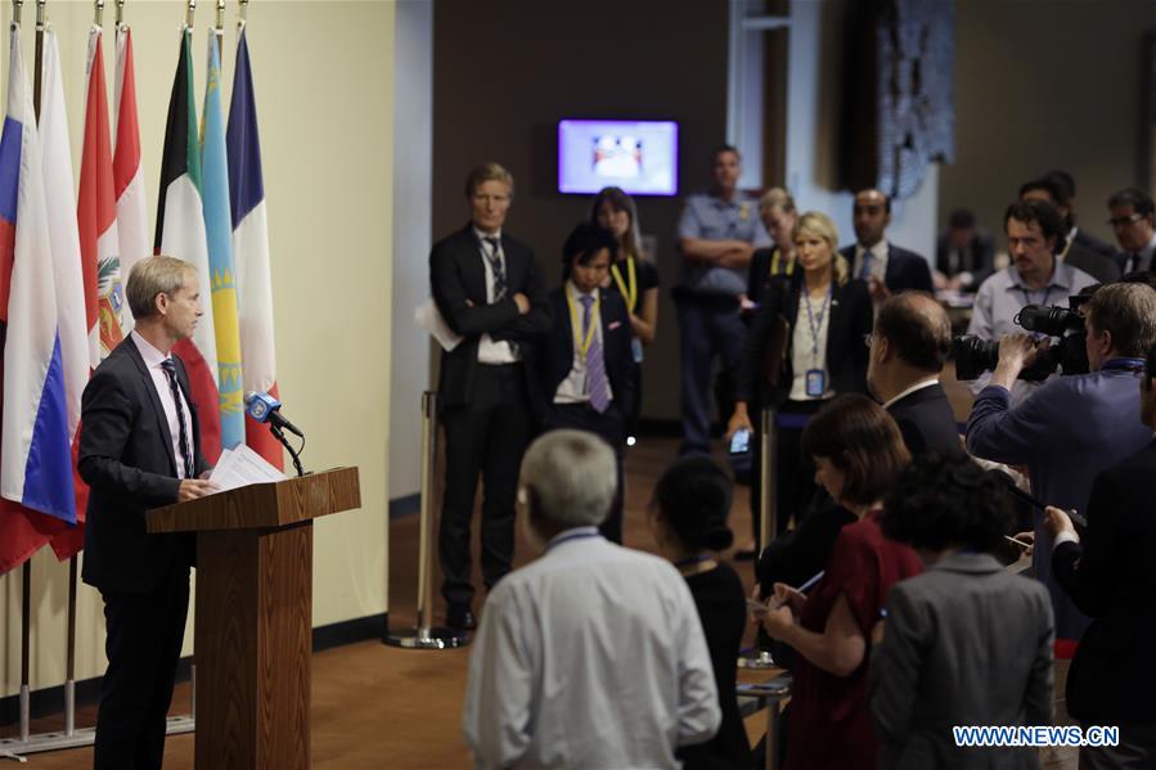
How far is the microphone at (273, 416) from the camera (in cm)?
754.2
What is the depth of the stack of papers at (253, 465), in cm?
748.6
